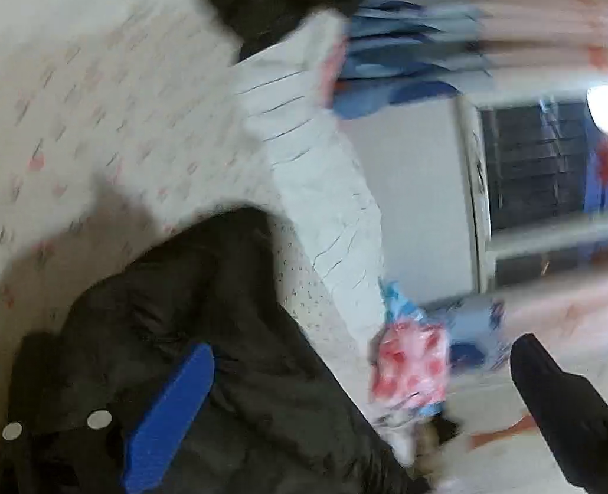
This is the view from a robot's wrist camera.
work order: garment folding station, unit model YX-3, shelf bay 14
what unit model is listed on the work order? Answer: YX-3
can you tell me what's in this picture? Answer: it's a blurry, tilted view of a room with a dark jacket-like garment on a pale patterned bed cover, a window with curtains, and a pink and white bundle off to the right.
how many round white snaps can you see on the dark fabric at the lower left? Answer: two
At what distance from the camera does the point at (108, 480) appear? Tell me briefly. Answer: Depth: 5.6 cm.
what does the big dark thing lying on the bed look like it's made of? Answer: it looks like a soft, wrinkly fabric.
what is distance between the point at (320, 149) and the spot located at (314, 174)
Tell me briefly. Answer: Roughly 7.0 cm in a straight line.
